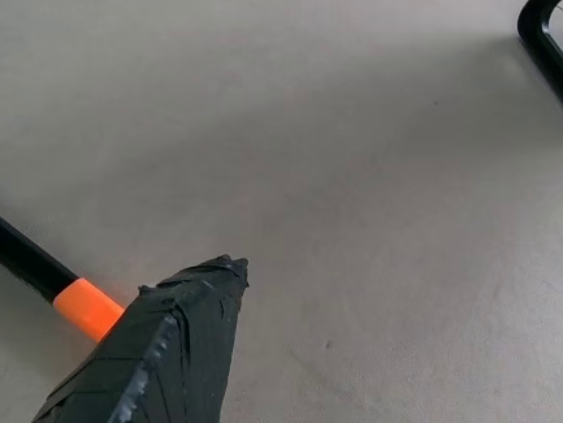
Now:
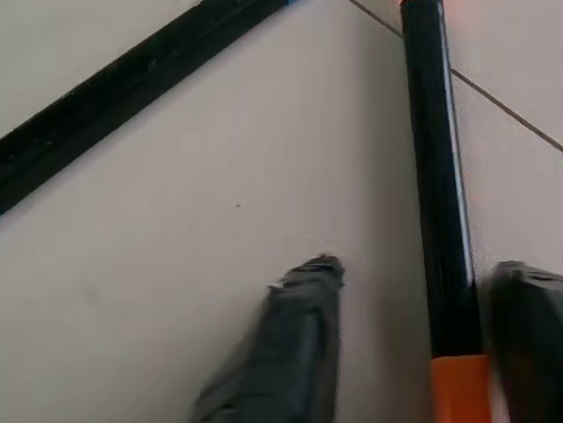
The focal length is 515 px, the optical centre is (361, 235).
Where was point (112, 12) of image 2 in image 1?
out of view
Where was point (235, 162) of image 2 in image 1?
out of view
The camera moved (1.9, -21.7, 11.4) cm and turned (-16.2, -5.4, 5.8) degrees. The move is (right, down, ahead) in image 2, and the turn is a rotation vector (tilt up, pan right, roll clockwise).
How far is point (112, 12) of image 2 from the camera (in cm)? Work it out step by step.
Match in image 1: out of view, so can't triangulate
Depth ≈ 12.4 cm
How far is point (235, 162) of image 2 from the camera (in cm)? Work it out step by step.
Match in image 1: out of view, so can't triangulate
Depth ≈ 11.1 cm
